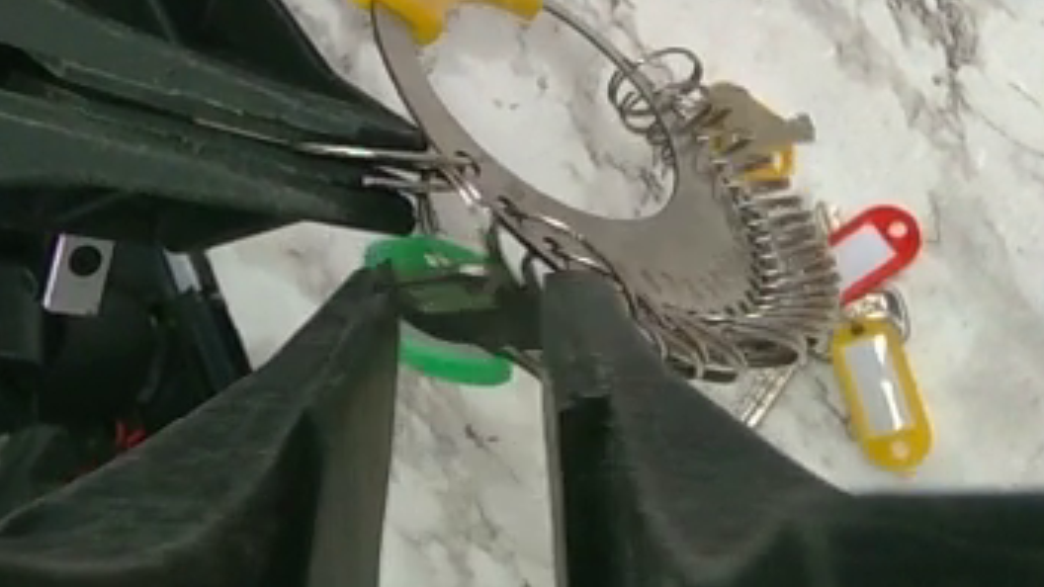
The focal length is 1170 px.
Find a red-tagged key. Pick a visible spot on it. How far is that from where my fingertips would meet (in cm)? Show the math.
Where the fingertips would meet: at (470, 288), depth ≈ 14.9 cm
Red-tagged key: at (879, 241), depth ≈ 38.5 cm
Forward = object depth − fingertip depth = 38.5 − 14.9 = 23.6 cm
Right of the fingertips ≈ 12.4 cm
Down from the fingertips ≈ 1.4 cm
Distance = √(forward² + right² + down²) = √(23.6² + 12.4² + 1.4²) = 26.7 cm
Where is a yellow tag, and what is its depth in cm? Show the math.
Position in the image: (885, 404)
Opposite edges: (847, 407), (915, 385)
Span in the image = √((915 − 847)² + (407 − 385)²) = 71 px
Actual span ≈ 2.2 cm
Depth = focal length × actual span ÷ span in the image = 1170 × 2.2 ÷ 71 = 36.3 cm
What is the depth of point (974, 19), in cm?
39.8
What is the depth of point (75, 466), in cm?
50.1
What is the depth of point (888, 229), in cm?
38.6
